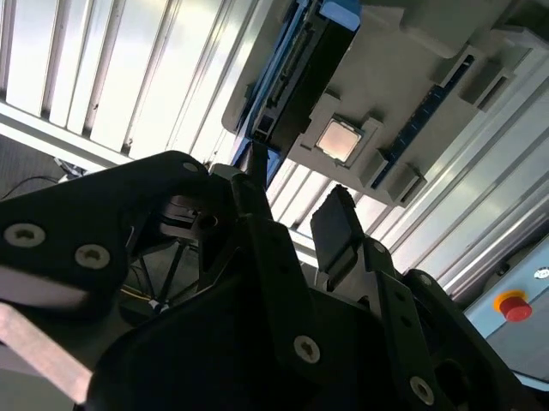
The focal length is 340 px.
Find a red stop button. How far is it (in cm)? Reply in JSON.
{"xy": [515, 308], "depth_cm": 37.8}
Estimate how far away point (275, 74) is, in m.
0.164
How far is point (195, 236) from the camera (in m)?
0.105
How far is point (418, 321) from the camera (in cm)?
8.7
